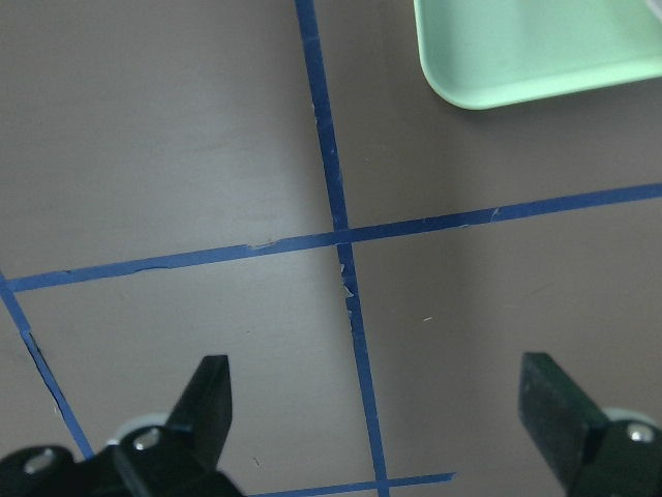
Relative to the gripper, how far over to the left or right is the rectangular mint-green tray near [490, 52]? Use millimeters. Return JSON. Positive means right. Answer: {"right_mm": 70}
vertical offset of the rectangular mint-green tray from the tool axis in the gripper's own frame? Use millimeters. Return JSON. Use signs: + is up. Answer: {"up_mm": 121}
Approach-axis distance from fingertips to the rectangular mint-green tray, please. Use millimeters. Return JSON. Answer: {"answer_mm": 140}
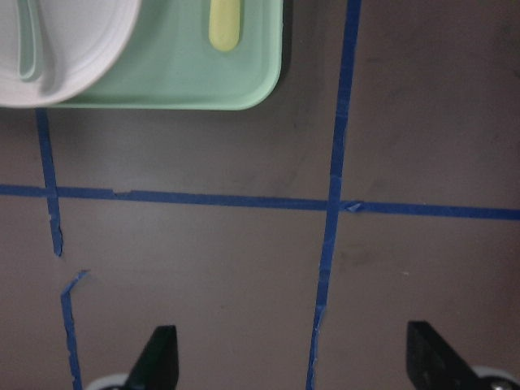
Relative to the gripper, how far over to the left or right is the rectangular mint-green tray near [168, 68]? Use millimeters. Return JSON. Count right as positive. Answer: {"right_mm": -85}
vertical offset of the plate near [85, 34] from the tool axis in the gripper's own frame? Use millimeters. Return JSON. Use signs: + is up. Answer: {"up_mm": 166}
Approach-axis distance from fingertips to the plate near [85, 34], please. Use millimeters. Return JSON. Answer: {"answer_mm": 139}
